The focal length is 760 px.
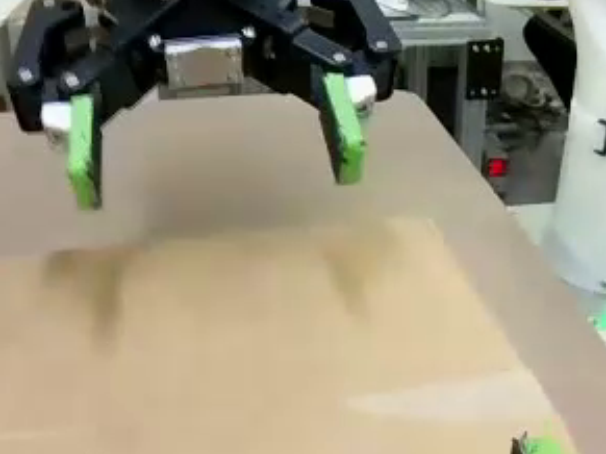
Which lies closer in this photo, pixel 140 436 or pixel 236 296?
pixel 140 436

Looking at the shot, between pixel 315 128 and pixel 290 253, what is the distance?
1.292ft

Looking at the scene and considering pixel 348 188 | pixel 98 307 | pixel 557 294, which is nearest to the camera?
pixel 98 307

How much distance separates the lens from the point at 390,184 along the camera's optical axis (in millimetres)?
607

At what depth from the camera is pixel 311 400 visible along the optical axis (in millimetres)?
244

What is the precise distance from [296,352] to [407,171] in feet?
1.260

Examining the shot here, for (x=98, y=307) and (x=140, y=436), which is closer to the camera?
(x=140, y=436)

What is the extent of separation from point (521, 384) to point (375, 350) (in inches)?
2.10

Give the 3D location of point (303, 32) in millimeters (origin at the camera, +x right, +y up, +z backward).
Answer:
(1, 77, -293)

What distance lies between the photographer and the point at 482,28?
1.690 metres

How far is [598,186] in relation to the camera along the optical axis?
2.226 ft

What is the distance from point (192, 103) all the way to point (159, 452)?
1.896ft

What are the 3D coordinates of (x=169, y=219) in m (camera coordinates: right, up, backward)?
(-0.098, 0.006, -0.552)

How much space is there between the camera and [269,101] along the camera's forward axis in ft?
2.524

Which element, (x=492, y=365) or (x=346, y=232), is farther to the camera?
(x=346, y=232)

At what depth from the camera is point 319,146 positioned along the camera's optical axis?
0.666 metres

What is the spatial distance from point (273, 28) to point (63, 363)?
0.502 ft

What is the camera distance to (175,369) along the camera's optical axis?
0.848ft

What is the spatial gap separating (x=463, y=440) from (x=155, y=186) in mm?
423

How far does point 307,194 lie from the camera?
588 mm

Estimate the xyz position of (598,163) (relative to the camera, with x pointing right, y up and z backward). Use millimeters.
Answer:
(279, 60, -673)

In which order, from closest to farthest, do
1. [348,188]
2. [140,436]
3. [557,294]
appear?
[140,436]
[557,294]
[348,188]

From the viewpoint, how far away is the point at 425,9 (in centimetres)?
170.0
